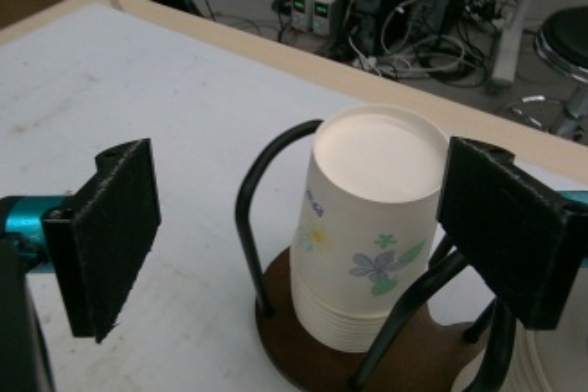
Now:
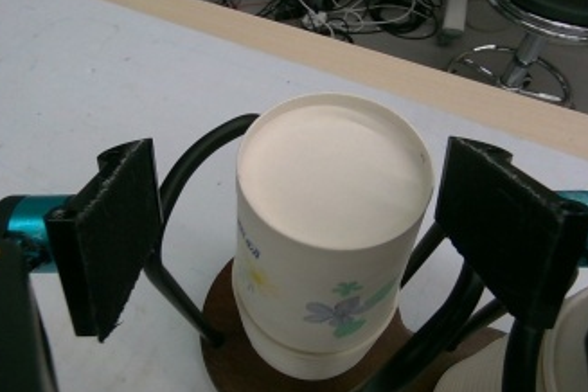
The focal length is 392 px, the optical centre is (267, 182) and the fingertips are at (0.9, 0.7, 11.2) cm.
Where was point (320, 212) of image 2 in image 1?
[369, 182]
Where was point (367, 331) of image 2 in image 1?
[399, 296]
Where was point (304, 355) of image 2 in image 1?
[344, 319]
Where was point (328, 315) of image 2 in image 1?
[369, 268]
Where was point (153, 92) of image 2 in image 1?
[223, 112]
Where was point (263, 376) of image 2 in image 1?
[306, 344]
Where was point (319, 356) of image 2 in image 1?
[356, 321]
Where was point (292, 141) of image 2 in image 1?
[350, 136]
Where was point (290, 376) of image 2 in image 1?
[329, 347]
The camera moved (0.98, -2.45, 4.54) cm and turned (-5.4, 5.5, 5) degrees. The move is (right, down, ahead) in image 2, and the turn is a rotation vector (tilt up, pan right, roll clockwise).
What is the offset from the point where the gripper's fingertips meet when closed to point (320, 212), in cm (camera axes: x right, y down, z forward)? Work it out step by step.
Match in image 1: (369, 182)
Lens distortion: small
Corrected for the turn = (369, 182) rotated by (5.4, -5.5, -5) degrees = (328, 138)
Shift in y = 138 - 212 = -74 px
Pixels from centre = 138 - 182 = -44 px
Depth = (focal length * move down - pixels from centre * move ahead) / shift = (392 * (-2.45) - (-44) * 4.54) / (-74) = (-960.4 - (-199.76)) / (-74) = -760.64 / (-74) = 10.3 cm
Right of the camera = (x - centre x) * depth / focal length = (320 - 267) * 10.3 / 392 = 1.4 cm
Down from the camera = (y - centre y) * depth / focal length = (212 - 182) * 10.3 / 392 = 0.8 cm
From the fingertips = (right, down, depth) - fingertips = (1.4, 0.8, 10.3) - (0.9, 0.7, 11.2) = (0.5, 0.1, -0.9) cm
Is that point where the fingertips would close? yes
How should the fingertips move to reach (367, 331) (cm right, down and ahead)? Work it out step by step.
Match in image 1: (399, 296)
Lens distortion: small
Corrected for the turn = (399, 296) rotated by (5.4, -5.5, -5) degrees = (363, 245)
Shift in y = 245 - 331 = -86 px
Pixels from centre = 245 - 182 = 63 px
Depth = (focal length * move down - pixels from centre * move ahead) / shift = (392 * (-2.45) - 63 * 4.54) / (-86) = (-960.4 - 286.02) / (-86) = -1246.42 / (-86) = 14.5 cm
Right of the camera = (x - centre x) * depth / focal length = (367 - 267) * 14.5 / 392 = 3.7 cm
Down from the camera = (y - centre y) * depth / focal length = (331 - 182) * 14.5 / 392 = 5.5 cm
From the fingertips = (right, down, depth) - fingertips = (3.7, 5.5, 14.5) - (0.9, 0.7, 11.2) = (2.8, 4.8, 3.3) cm
Is that point where the fingertips would close? no
